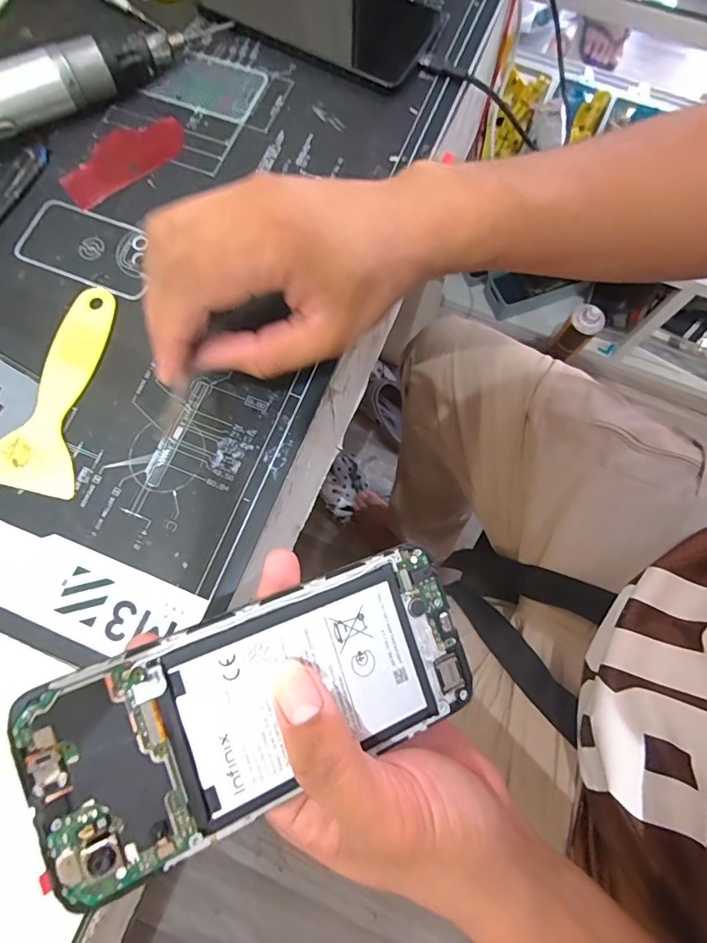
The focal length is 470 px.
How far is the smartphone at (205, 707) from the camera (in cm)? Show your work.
Opposite edges: (32, 818), (462, 648)
Physical size parallel to the image plane ≈ 17.5 cm
Size in pixels = √((462 - 32)² + (818 - 648)²) = 462 px
Depth = focal length · physical size / size in pixels = 470 · 17.5 / 462 = 17.8 cm
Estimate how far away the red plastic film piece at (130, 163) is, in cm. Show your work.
Opposite edges: (65, 193), (179, 122)
Physical size parallel to the image plane ≈ 8.7 cm
Size in pixels = √((179 - 65)² + (193 - 122)²) = 134 px
Depth = focal length · physical size / size in pixels = 470 · 8.7 / 134 = 30.5 cm
